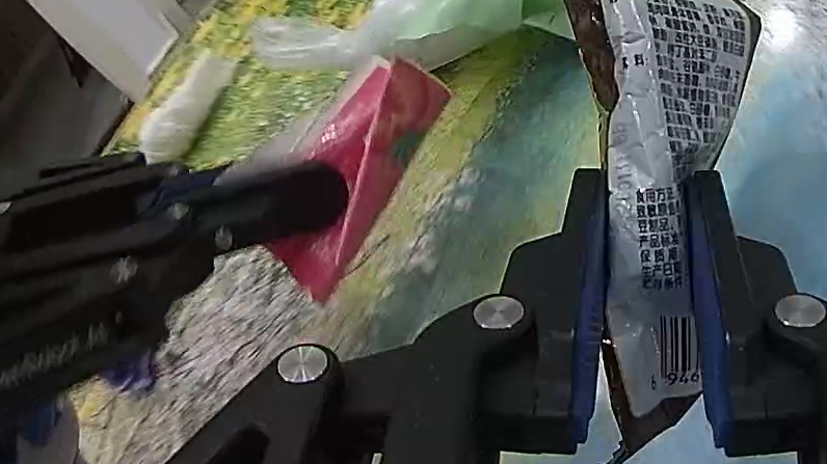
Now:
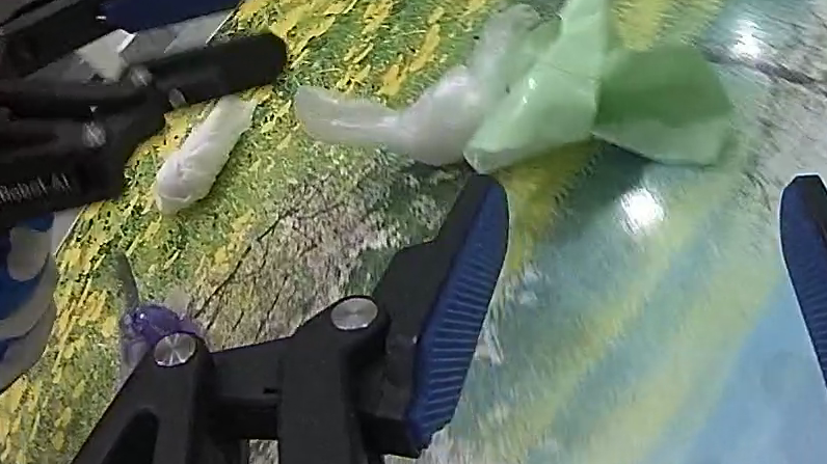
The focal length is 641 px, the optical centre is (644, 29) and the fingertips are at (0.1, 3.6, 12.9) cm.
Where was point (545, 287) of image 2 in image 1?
[481, 187]
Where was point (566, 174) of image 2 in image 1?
[508, 75]
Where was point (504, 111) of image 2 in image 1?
[432, 6]
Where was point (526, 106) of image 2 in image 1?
out of view
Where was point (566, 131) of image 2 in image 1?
[494, 19]
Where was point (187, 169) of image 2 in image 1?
[166, 124]
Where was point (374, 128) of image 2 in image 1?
[319, 48]
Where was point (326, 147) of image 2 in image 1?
[293, 86]
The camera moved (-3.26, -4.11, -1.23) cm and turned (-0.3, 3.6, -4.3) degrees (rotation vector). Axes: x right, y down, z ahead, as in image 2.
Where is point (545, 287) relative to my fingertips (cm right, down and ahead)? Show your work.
In image 1: (481, 187)
Lens distortion: noticeable, but triangulation still works here
Without the rotation = (481, 187) rotated by (0.3, -3.6, 4.3) degrees = (426, 172)
Disparity in x = 426 - 545 = -119 px
Pixels from centre = 426 - 644 = -218 px
Depth = (focal length * move right - pixels from centre * move ahead) / disparity = (641 * (-3.26) - (-218) * (-1.23)) / (-119) = (-2089.66 - 268.14) / (-119) = -2357.8 / (-119) = 19.8 cm
Right of the camera: about -3.3 cm
Down from the camera: about 8.5 cm
From the fingertips = (right, down, depth) - fingertips = (-3.3, 8.5, 19.8) - (0.1, 3.6, 12.9) = (-3.4, 4.9, 6.9) cm
Between the fingers? no
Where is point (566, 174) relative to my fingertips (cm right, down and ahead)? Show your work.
In image 1: (508, 75)
Lens distortion: small
Without the rotation = (508, 75) rotated by (0.3, -3.6, 4.3) degrees = (462, 60)
Disparity in y = 60 - 174 = -114 px
Pixels from centre = 60 - 29 = 31 px
Depth = (focal length * move down - pixels from centre * move ahead) / disparity = (641 * (-4.11) - 31 * (-1.23)) / (-114) = (-2634.51 - (-38.13)) / (-114) = -2596.38 / (-114) = 22.8 cm
Right of the camera: about -2.8 cm
Down from the camera: about 5.3 cm
From the fingertips = (right, down, depth) - fingertips = (-2.8, 5.3, 22.8) - (0.1, 3.6, 12.9) = (-2.9, 1.7, 9.9) cm
Between the fingers? no
